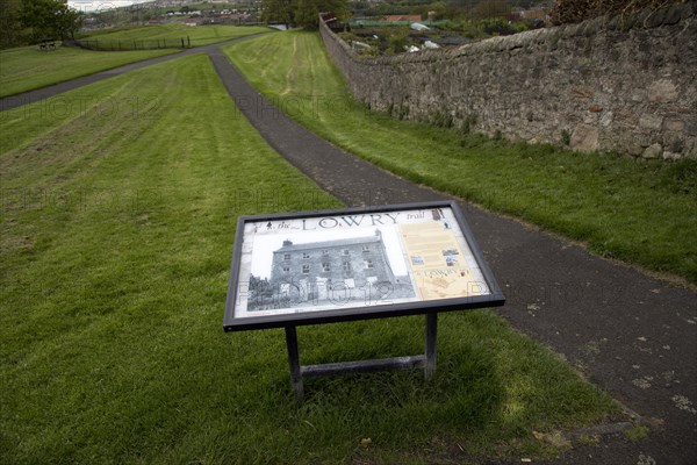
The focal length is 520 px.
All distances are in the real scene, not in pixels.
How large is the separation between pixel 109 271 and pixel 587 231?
5858 mm

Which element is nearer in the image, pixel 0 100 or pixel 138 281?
pixel 138 281

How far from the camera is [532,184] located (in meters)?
8.17

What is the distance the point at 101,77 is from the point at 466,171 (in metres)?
23.7

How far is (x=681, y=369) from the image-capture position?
4.15 metres

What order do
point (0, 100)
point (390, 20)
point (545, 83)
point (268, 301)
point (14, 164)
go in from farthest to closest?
point (390, 20)
point (0, 100)
point (14, 164)
point (545, 83)
point (268, 301)

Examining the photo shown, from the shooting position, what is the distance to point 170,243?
7.19 meters

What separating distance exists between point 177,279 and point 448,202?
3494mm

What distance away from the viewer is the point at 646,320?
188 inches

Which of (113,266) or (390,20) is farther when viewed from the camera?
(390,20)

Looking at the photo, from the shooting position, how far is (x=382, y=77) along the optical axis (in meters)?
16.6

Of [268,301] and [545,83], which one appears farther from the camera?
[545,83]

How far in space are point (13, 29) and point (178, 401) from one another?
58.8 m

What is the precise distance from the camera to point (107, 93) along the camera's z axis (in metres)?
21.6

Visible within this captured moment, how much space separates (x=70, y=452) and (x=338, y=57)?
26.2m

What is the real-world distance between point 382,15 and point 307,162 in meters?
43.6

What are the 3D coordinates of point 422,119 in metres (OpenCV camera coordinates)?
(1.99, -3.05, 14.08)

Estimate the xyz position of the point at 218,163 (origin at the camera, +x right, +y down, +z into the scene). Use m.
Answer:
(-2.88, -1.53, 11.59)

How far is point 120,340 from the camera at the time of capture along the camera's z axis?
16.2 ft

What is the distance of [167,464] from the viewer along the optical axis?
348 centimetres

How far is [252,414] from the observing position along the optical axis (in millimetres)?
3875

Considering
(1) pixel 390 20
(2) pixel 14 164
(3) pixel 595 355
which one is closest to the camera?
(3) pixel 595 355

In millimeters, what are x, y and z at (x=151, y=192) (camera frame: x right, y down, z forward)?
(-3595, -732, 9531)
